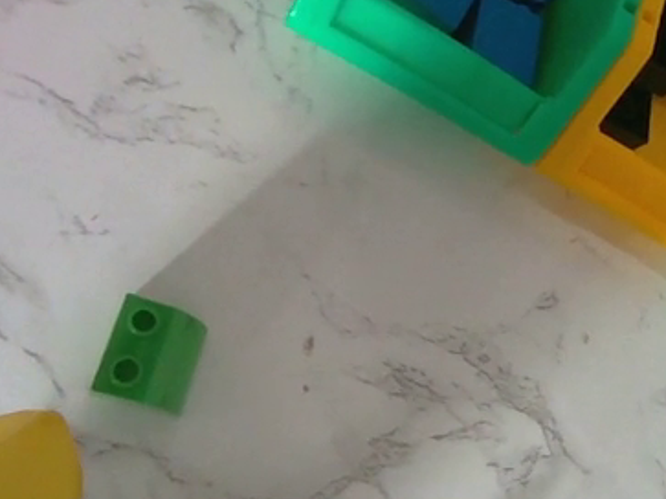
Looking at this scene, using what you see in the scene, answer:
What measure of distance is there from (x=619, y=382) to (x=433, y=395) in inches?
3.93

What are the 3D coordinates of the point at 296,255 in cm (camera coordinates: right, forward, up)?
(-1.4, 29.0, -0.2)

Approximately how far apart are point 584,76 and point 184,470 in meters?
0.213

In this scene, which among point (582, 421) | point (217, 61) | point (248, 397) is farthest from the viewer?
point (582, 421)

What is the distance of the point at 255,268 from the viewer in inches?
11.12

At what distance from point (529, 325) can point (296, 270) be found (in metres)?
0.111

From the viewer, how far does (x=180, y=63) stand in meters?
0.291

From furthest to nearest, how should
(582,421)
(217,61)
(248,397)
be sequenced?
(582,421) → (217,61) → (248,397)

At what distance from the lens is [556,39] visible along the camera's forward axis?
1.031 feet

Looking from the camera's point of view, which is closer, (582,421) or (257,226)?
(257,226)

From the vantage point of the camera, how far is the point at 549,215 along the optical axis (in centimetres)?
33.7

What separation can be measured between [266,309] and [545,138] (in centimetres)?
13.5

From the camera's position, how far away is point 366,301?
0.968 feet

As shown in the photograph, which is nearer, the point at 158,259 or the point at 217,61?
the point at 158,259

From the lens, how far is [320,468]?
0.274 m

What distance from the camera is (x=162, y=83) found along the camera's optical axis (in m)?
0.287

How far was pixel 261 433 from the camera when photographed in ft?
0.884

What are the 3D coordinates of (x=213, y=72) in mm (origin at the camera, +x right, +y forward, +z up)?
(-47, 295, 71)

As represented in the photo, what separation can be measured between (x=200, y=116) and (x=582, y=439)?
8.50 inches

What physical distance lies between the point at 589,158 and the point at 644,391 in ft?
0.396

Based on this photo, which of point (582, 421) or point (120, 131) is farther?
point (582, 421)

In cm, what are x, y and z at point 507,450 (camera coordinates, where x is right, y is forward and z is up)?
(7.4, 30.2, -8.6)

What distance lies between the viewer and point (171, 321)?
237 mm
